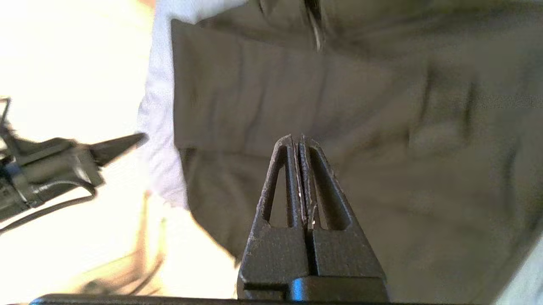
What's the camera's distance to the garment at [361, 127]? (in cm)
35.3
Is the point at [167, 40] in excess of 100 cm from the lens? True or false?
False
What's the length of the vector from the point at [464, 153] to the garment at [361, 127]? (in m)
0.119
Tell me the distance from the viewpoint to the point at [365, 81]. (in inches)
14.2
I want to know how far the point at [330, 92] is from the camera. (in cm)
38.7
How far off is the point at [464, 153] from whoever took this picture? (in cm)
31.1
